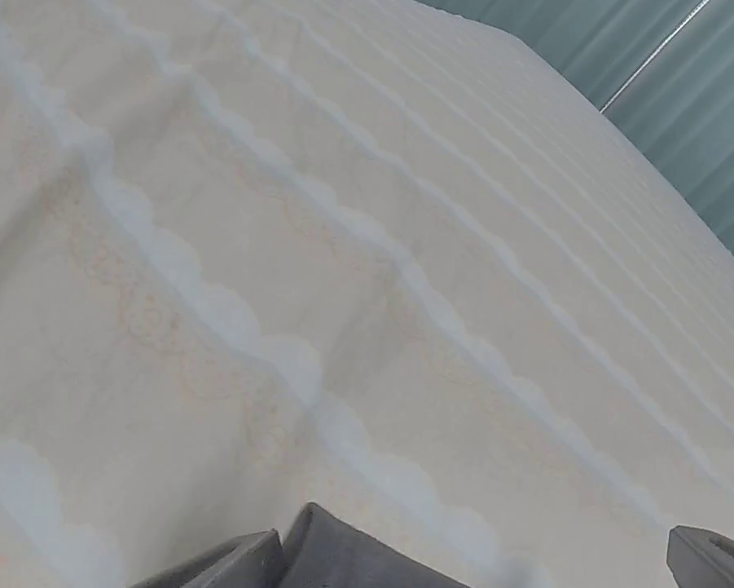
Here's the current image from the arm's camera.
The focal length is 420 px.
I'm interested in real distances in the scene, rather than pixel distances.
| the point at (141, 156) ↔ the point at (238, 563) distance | 15.5 cm |
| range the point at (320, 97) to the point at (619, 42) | 135.8 cm |
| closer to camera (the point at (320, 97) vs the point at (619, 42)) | The point at (320, 97) |
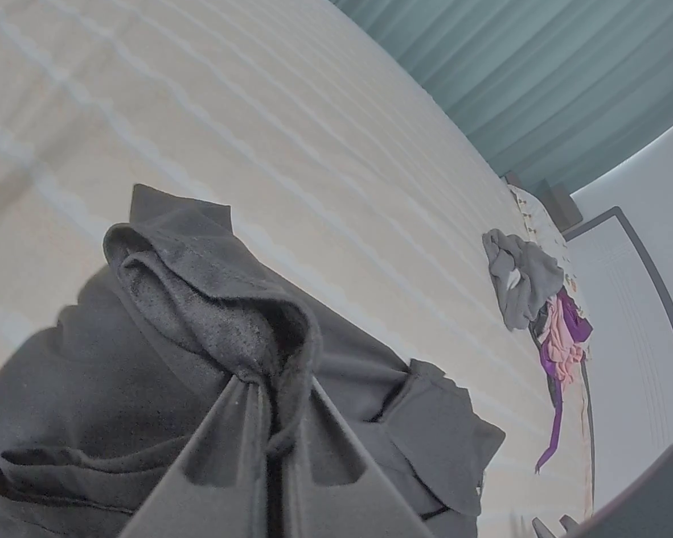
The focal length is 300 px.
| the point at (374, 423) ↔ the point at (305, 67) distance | 50.2 cm |
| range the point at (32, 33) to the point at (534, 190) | 221.1 cm |
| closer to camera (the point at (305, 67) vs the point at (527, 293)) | The point at (305, 67) |
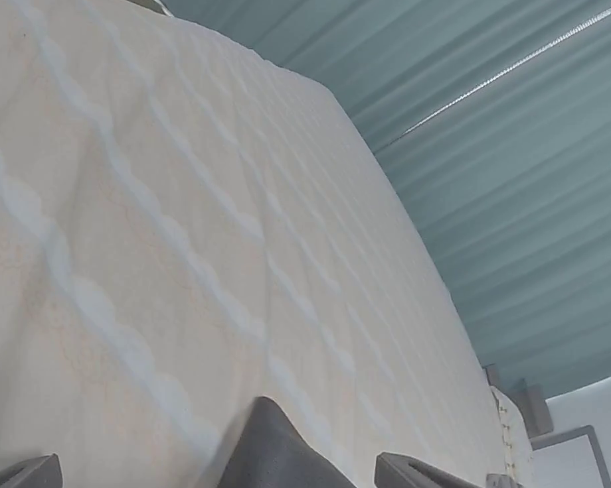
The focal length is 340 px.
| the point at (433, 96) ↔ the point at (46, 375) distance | 164.6 cm |
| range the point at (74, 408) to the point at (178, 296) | 7.8 cm |
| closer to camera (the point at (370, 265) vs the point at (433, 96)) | The point at (370, 265) |
